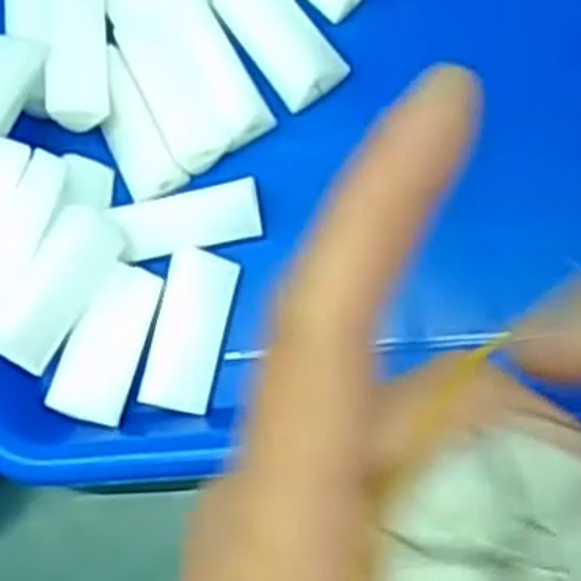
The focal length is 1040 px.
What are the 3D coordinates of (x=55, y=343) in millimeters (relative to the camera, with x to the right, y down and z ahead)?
(-64, 14, 284)

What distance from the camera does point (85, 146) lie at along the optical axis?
32.0cm

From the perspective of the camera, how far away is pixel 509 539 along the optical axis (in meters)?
0.15

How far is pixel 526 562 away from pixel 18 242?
0.589 feet

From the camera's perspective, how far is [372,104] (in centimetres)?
32.1

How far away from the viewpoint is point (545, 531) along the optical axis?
0.15 metres

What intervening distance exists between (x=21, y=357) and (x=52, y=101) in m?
0.07

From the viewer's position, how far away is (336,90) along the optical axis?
0.32m

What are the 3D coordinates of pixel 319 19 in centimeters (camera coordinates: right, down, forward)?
(0.9, -8.2, 32.2)

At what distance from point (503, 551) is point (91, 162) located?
0.20 metres

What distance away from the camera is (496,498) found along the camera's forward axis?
150 millimetres

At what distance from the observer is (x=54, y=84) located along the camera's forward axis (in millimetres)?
299

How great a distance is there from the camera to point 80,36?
305mm

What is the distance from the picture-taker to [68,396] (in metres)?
0.29

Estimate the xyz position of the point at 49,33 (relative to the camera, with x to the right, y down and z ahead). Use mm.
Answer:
(-69, -74, 301)
